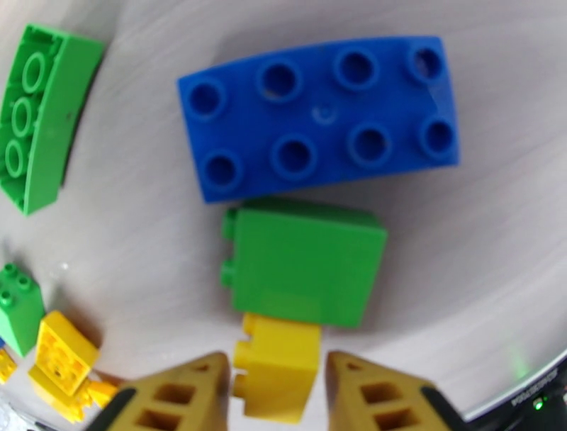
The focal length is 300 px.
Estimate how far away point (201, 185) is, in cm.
6.5
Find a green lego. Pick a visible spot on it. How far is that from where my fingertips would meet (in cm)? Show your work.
Where the fingertips would meet: at (287, 364), depth ≈ 9.0 cm
Green lego: at (305, 262), depth ≈ 7.2 cm
Ahead = object depth - fingertip depth = 7.2 - 9.0 = -1.8 cm
Right of the fingertips ≈ 0.4 cm
Down from the fingertips ≈ -3.8 cm
Straight-line distance = √(ahead² + right² + down²) = √((-1.8)² + 0.4² + (-3.8)²) = 4.2 cm
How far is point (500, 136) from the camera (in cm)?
6.9
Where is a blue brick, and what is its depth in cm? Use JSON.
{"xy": [292, 118], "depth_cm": 5.8}
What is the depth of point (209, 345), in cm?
10.9
